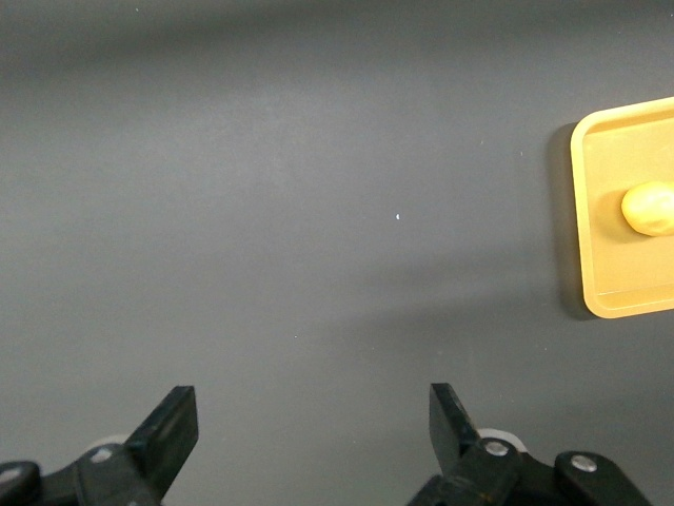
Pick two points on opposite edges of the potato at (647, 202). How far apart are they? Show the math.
True size ≈ 6.5 cm
Edge pixels: (647, 182), (647, 235)
Size in pixels = 235 - 182 = 53 px
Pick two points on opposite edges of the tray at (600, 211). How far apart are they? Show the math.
True size ≈ 26.5 cm
Edge pixels: (622, 108), (622, 316)
Size in pixels = 316 - 108 = 208 px
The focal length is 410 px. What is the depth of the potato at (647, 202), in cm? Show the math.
Distance = focal length × true size / size in pixels = 410 × 6.5 / 53 = 50.3 cm
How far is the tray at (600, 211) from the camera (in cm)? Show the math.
Distance = focal length × true size / size in pixels = 410 × 26.5 / 208 = 52.2 cm
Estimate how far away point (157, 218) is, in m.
0.554
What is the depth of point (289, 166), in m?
0.538
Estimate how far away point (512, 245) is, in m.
0.545
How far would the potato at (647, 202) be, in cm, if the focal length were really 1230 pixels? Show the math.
Distance = focal length × true size / size in pixels = 1230 × 6.5 / 53 = 150.8 cm
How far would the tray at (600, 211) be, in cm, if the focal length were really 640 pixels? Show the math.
Distance = focal length × true size / size in pixels = 640 × 26.5 / 208 = 81.5 cm
